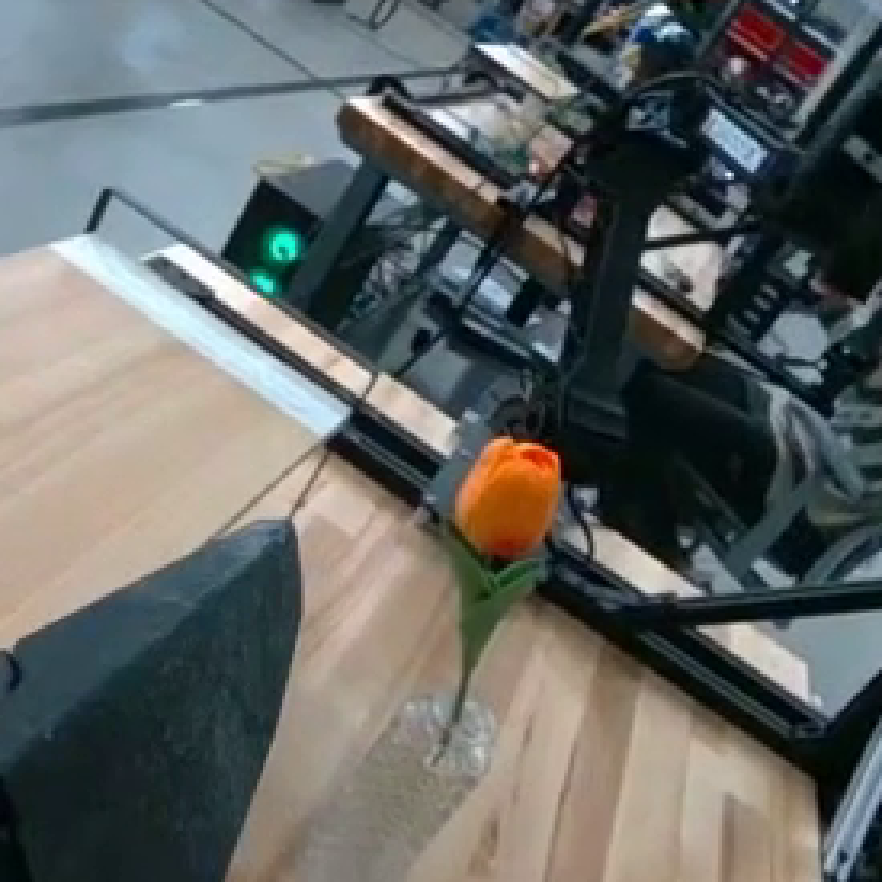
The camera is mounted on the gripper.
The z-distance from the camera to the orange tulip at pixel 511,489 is 0.370 metres.
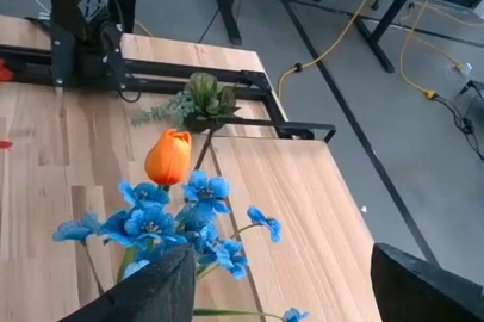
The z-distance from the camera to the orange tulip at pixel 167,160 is 0.289 metres.
